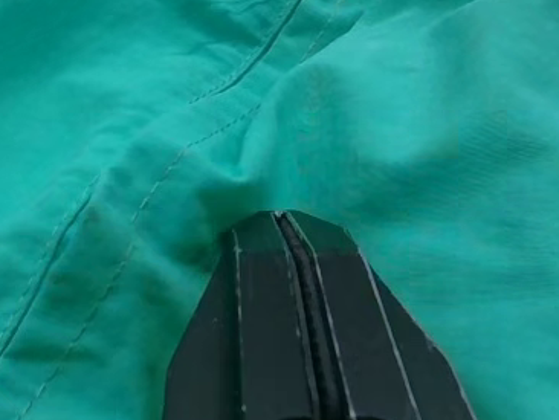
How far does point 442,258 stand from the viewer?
0.297 ft

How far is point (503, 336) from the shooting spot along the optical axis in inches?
3.29

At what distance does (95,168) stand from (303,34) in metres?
0.051

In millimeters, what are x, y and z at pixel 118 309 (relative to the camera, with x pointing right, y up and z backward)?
(-22, -13, -79)

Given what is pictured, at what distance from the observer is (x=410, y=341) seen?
0.220 ft

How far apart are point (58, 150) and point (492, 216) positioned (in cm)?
7.0

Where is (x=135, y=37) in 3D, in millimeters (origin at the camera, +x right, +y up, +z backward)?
(-29, 34, -116)

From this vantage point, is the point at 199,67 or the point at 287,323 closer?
the point at 287,323

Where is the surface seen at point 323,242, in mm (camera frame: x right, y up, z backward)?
(5, -4, -76)

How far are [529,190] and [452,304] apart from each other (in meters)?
0.021

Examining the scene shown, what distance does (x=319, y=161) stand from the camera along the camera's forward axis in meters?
0.098

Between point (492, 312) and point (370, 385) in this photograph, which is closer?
point (370, 385)

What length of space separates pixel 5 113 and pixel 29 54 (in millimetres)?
13

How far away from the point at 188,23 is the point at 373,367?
0.271ft

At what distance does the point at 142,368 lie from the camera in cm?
7.6

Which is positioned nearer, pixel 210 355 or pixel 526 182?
pixel 210 355

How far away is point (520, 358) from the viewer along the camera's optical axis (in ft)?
0.269

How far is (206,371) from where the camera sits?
0.203 ft

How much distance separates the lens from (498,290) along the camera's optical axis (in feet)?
0.285

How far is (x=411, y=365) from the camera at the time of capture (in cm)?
6.4

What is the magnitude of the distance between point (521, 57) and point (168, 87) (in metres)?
0.061
